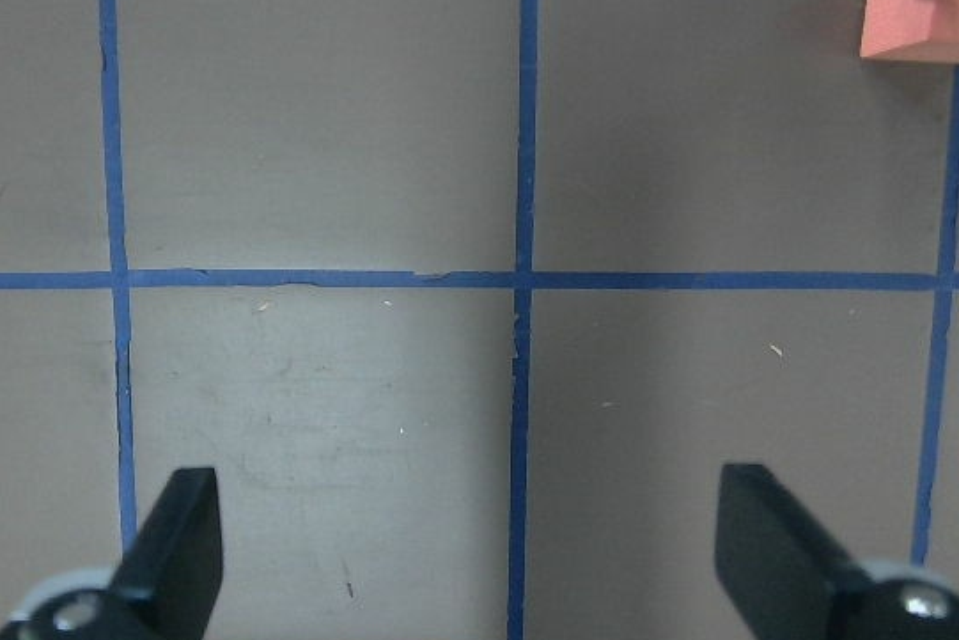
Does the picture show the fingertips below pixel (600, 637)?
no
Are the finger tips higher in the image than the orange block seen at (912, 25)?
no
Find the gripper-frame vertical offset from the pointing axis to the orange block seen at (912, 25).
up 11.1 centimeters
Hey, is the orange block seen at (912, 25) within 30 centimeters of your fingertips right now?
no
